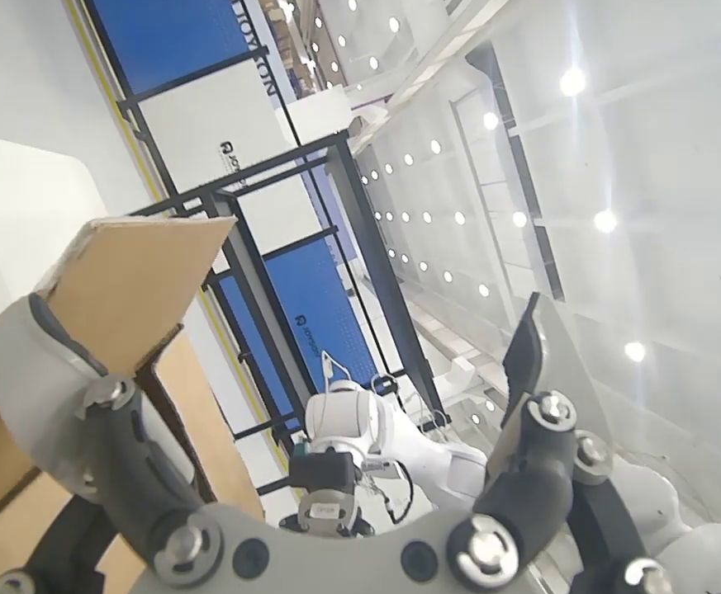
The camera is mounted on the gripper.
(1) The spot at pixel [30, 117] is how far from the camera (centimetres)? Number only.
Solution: 155.3
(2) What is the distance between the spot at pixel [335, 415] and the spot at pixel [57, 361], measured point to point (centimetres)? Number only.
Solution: 51.2
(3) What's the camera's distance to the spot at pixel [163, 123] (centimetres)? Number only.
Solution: 269.4
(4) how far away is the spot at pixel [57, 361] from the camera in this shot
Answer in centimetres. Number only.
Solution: 8.1
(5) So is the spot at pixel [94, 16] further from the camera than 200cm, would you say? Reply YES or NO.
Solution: YES.
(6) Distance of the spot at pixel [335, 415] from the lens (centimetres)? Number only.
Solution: 56.8
